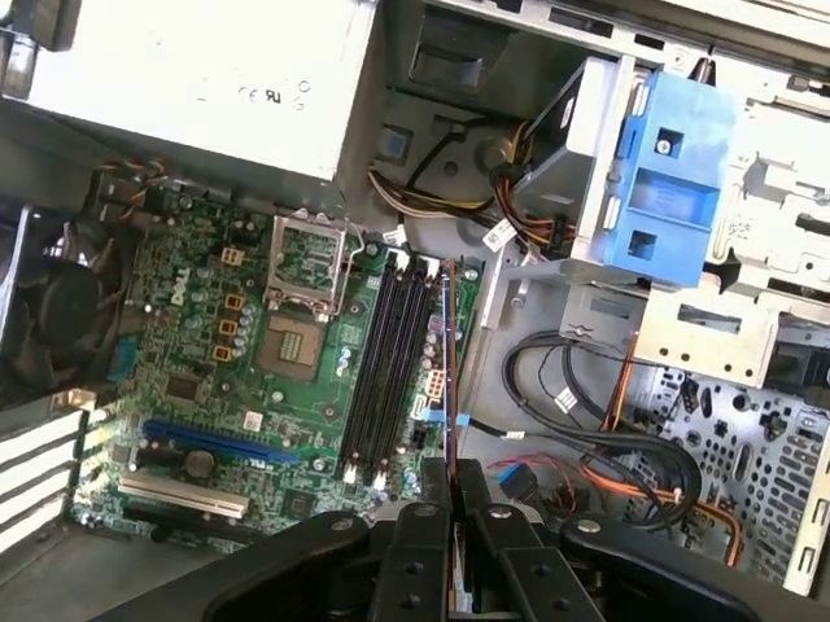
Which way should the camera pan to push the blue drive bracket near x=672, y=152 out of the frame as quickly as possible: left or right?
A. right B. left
B
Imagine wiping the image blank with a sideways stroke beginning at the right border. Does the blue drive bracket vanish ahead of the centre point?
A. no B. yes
B
